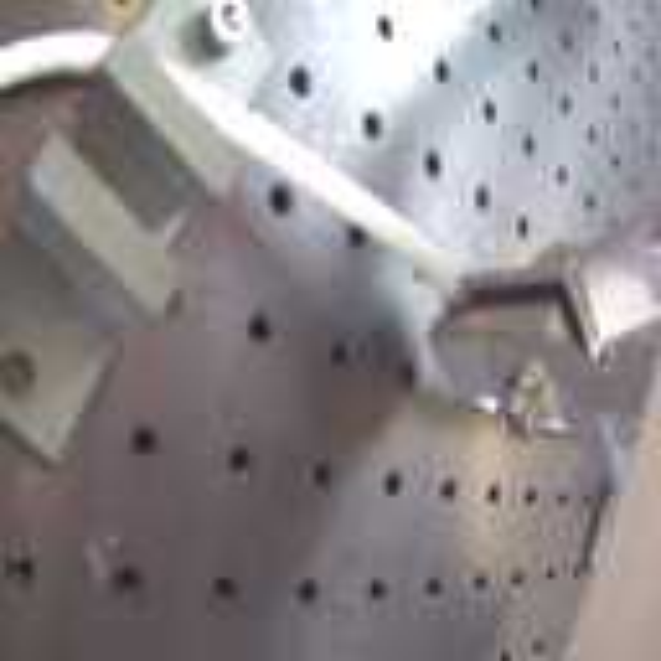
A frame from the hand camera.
- In terms of distance to the camera, which is greater: the surface at (x=111, y=364) or the grey bracket near (x=105, y=209)?
- the surface at (x=111, y=364)
- In this picture, how far from the camera is the surface at (x=472, y=265)? Round it. Write numbers in words.
- seventeen centimetres
- Check whether the distance from the camera to the surface at (x=374, y=570) exceeds 20 centimetres. Reply YES or NO.
- NO
